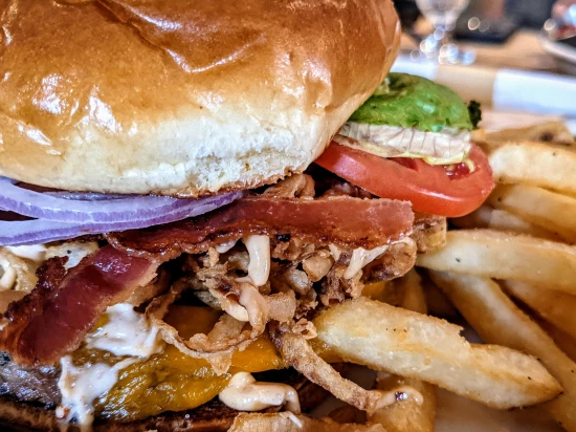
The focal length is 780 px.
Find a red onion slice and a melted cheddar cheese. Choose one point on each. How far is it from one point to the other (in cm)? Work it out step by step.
Red onion slice: at (79, 202), depth ≈ 16.2 cm
Melted cheddar cheese: at (174, 371), depth ≈ 17.9 cm
Difference in the image plane ≈ 4.1 cm
Depth difference = 17.9 - 16.2 = 1.7 cm
Straight-line distance = sqrt(difference in the image plane^2 + depth difference^2) = sqrt(4.1^2 + 1.7^2) = 4.4 cm
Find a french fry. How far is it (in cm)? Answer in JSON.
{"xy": [434, 354], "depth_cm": 18.1}
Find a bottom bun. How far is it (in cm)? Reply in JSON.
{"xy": [118, 429], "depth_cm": 17.7}
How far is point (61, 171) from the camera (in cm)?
15.5
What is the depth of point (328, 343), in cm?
18.5
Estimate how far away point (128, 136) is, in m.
0.151
